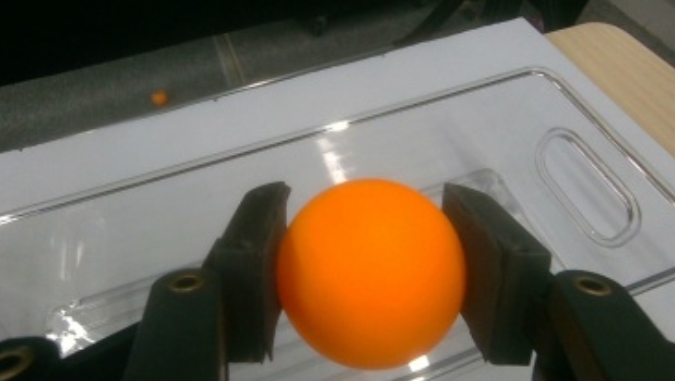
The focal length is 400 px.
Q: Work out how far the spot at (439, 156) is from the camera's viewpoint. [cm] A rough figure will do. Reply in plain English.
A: The spot at (439, 156) has a depth from the camera of 24 cm.
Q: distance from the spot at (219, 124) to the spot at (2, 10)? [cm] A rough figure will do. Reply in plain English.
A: The 3D distance between the spot at (219, 124) and the spot at (2, 10) comes to 110 cm.
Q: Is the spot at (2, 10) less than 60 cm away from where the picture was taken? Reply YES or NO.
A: NO
